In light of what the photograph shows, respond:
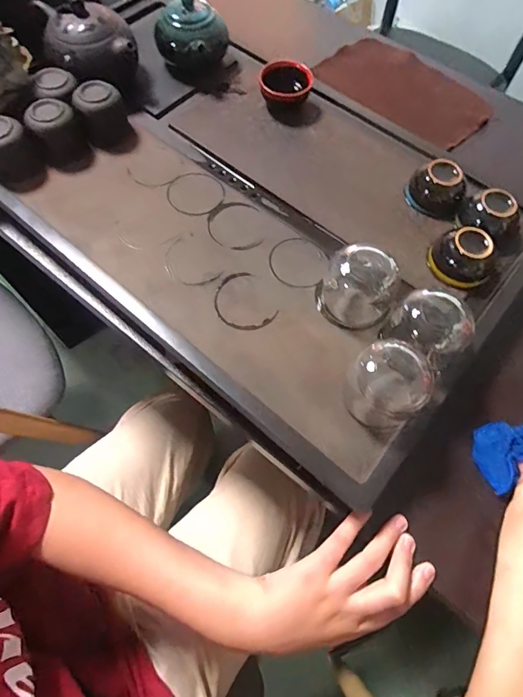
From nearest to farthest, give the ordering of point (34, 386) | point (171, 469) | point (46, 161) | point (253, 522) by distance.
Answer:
point (46, 161)
point (253, 522)
point (171, 469)
point (34, 386)

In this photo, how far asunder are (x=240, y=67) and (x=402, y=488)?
51.4 centimetres

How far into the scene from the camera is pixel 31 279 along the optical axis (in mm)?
914

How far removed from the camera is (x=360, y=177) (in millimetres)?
481

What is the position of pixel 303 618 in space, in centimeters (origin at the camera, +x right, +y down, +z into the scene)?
(3.1, 20.0, 30.5)

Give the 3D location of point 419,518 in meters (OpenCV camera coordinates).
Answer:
(0.131, 0.141, 0.343)

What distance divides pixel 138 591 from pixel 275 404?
0.587 ft

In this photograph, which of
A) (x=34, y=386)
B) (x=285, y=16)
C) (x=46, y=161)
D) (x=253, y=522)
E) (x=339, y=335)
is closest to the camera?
(x=339, y=335)

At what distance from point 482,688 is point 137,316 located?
361mm

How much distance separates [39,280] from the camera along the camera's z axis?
92.1cm

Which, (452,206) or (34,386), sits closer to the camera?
(452,206)

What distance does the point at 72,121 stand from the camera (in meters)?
0.41

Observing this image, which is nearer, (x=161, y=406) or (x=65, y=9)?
(x=65, y=9)

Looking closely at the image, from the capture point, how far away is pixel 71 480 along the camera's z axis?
0.35 metres

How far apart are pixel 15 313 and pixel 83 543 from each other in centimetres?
54.5

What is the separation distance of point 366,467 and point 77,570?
0.771 ft

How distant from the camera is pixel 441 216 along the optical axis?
0.42 m

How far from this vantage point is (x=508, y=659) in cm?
26.0

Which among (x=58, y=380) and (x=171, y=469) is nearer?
(x=171, y=469)

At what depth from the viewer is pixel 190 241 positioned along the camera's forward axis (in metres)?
0.40

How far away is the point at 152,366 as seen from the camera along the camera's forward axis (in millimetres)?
1094

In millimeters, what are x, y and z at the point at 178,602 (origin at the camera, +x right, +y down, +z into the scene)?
(-63, 195, 316)

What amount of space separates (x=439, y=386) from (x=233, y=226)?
0.787 ft
